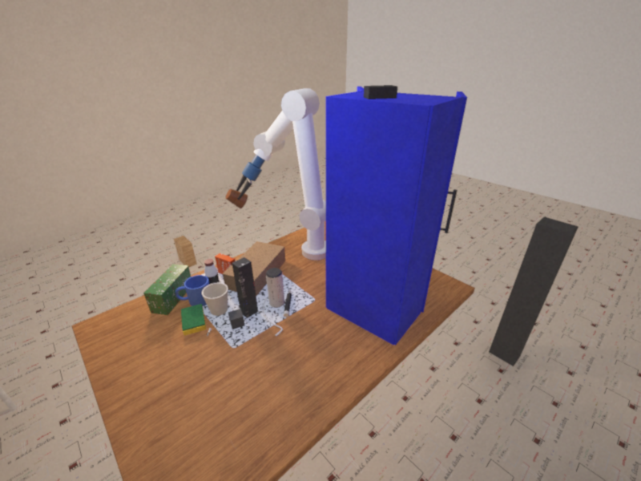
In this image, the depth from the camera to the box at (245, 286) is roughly 99.2 centimeters.
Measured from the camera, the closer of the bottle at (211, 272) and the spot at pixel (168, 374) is the spot at pixel (168, 374).
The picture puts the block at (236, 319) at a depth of 99.4 centimeters.
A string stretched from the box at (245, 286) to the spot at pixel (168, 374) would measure 31.0 centimeters.
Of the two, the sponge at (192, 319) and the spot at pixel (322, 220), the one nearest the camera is the sponge at (192, 319).
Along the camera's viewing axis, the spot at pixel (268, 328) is 101.0 centimeters out.
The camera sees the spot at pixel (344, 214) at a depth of 86.5 centimeters.
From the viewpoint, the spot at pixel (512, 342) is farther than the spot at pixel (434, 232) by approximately 101.7 centimeters.
